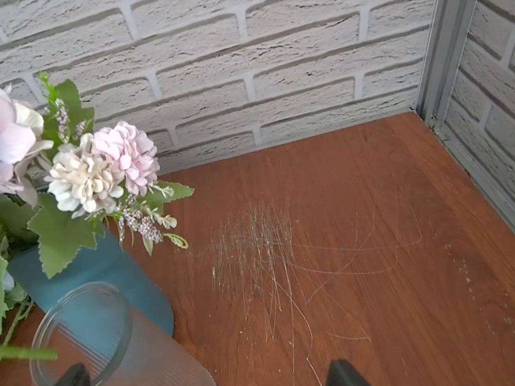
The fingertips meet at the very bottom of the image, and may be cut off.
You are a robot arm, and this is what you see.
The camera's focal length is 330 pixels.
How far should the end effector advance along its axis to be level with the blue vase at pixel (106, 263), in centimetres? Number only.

17.1

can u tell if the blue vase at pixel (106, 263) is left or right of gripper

left

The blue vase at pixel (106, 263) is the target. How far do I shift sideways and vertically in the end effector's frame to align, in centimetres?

8.5 to the left, then 9.7 down

